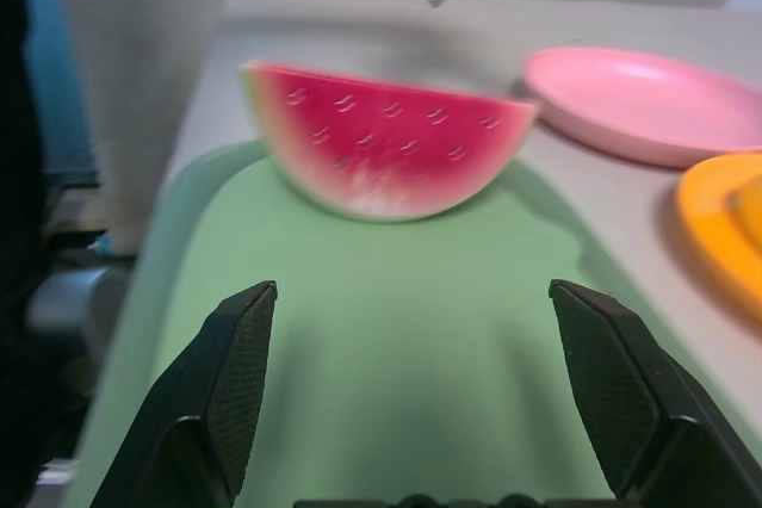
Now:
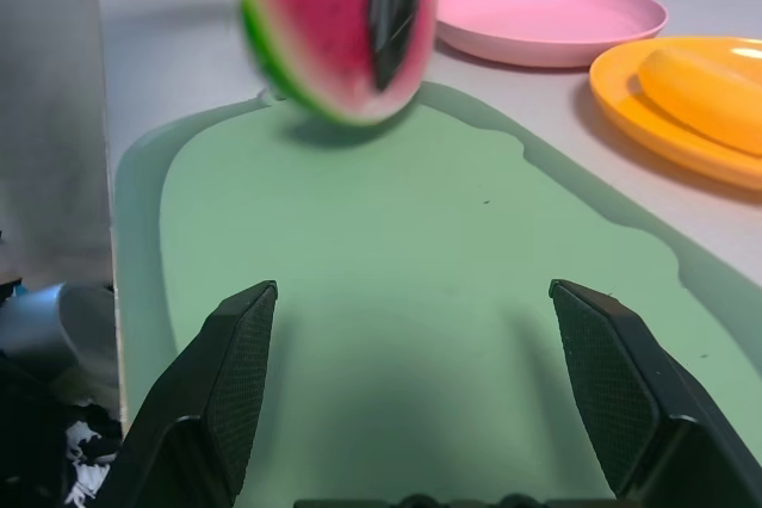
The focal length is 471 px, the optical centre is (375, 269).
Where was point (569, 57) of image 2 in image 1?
[665, 156]
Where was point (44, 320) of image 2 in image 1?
[76, 302]
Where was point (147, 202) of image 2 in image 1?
[190, 217]
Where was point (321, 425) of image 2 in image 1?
[267, 504]
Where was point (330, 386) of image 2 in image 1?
[291, 464]
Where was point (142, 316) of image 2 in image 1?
[142, 335]
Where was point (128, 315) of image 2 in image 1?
[130, 331]
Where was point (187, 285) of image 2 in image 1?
[196, 313]
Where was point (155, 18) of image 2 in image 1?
[266, 33]
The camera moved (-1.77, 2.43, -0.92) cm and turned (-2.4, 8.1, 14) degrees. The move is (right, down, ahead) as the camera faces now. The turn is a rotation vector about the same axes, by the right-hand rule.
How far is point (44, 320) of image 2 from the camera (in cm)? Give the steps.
Match in image 1: (76, 302)
Lens distortion: small
Without the rotation = (76, 302) rotated by (2.4, -8.1, -14) degrees = (-8, 372)
Shift in x = -8 − 44 = -52 px
Pixels from centre = -8 − 375 = -383 px
Depth = (focal length × move right − pixels from centre × move ahead) ÷ shift = (471 × (-1.77) − (-383) × (-0.92)) ÷ (-52) = (-833.67 − 352.36) ÷ (-52) = -1186.03 ÷ (-52) = 22.8 cm
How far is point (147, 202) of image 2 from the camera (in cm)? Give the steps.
Match in image 1: (190, 217)
Lens distortion: small
Without the rotation = (190, 217) rotated by (2.4, -8.1, -14) degrees = (97, 251)
Shift in x = 97 − 147 = -50 px
Pixels from centre = 97 − 375 = -278 px
Depth = (focal length × move right − pixels from centre × move ahead) ÷ shift = (471 × (-1.77) − (-278) × (-0.92)) ÷ (-50) = (-833.67 − 255.76) ÷ (-50) = -1089.43 ÷ (-50) = 21.8 cm
